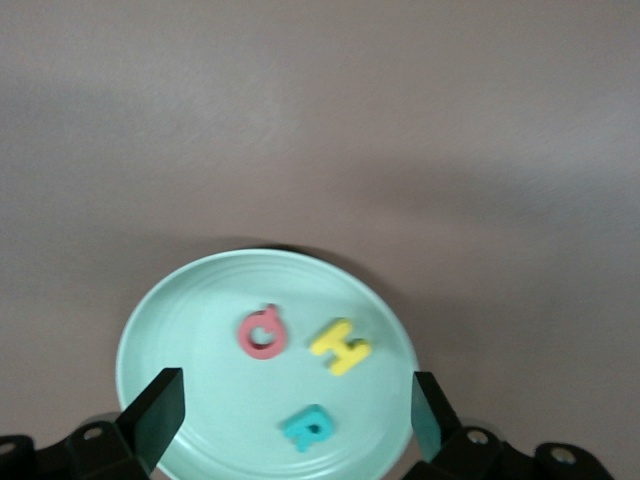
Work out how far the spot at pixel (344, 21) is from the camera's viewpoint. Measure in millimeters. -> That's 221 millimeters.
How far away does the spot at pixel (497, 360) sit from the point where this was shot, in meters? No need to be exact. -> 0.27 meters or so.
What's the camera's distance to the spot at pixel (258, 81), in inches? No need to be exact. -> I'd estimate 9 inches.
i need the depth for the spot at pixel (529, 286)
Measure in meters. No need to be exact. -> Roughly 0.25 meters.
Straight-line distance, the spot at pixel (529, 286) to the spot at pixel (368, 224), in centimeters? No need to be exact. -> Around 11 centimeters, point to point.
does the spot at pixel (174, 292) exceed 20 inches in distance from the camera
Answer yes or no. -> No.
